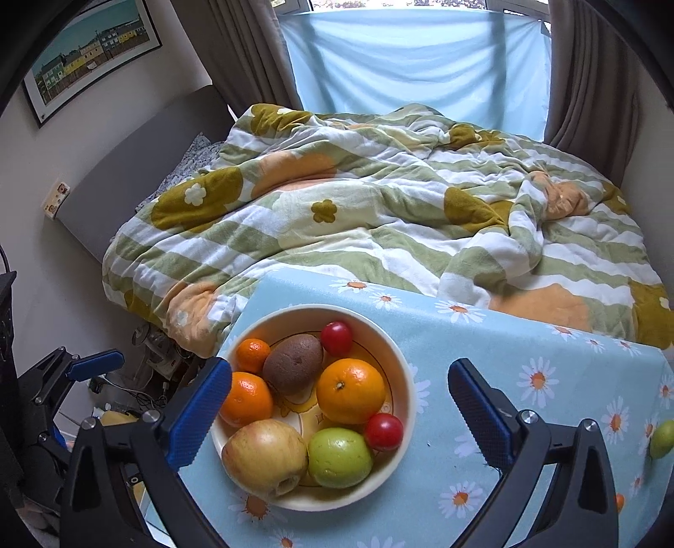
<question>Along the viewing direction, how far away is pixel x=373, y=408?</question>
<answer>18.9 cm.</answer>
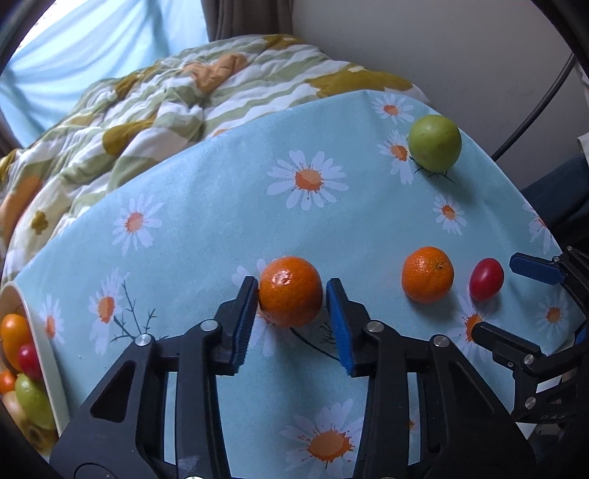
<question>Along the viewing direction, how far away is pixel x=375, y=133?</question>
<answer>20.4 cm.</answer>
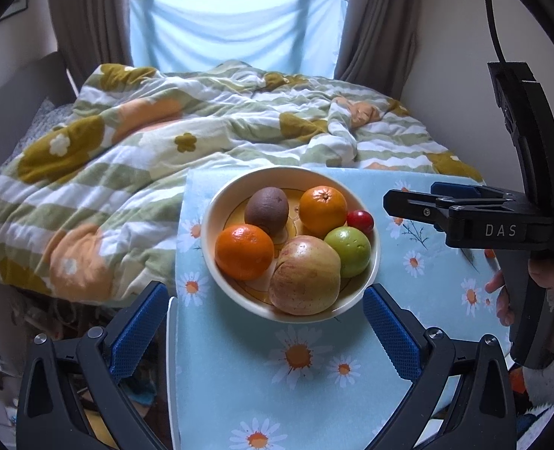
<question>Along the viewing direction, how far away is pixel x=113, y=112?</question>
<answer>53.2 cm.</answer>
